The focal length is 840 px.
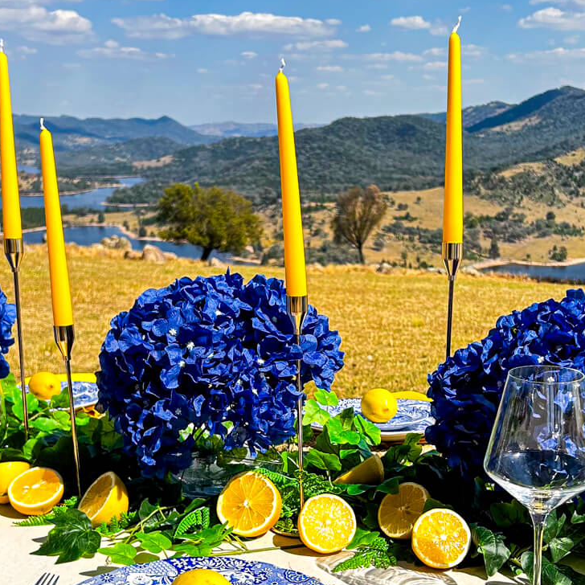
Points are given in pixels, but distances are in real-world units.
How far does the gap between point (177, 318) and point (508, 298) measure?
11905mm

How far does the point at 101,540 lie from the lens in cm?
197

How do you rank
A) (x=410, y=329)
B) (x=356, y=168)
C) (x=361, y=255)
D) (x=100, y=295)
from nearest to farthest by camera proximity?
(x=410, y=329), (x=100, y=295), (x=361, y=255), (x=356, y=168)

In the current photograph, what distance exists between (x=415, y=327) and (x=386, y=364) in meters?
2.35

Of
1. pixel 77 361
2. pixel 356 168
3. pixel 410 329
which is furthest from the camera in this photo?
pixel 356 168

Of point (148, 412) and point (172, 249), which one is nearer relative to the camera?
point (148, 412)

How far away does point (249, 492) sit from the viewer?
2.03 meters

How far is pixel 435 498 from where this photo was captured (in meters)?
2.07

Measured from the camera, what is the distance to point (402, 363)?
8277mm

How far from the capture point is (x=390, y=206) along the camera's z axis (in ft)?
199

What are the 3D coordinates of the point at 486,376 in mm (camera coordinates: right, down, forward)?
(456, 197, 1965)

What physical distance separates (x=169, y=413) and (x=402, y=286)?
13.5 m

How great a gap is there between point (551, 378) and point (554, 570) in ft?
1.48

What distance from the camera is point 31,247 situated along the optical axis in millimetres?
22892

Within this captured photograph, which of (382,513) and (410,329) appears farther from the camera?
(410,329)

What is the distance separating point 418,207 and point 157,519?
199 ft

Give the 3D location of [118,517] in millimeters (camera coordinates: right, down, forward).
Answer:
(-434, 560, 2067)

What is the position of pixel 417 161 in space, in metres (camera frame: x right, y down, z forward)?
(11.65, -12.16, 79.72)

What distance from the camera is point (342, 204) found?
52203 mm

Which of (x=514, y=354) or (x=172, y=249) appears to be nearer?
(x=514, y=354)

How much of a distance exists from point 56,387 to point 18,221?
658 millimetres

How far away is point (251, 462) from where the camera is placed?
7.39ft

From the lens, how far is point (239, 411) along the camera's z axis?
207 centimetres
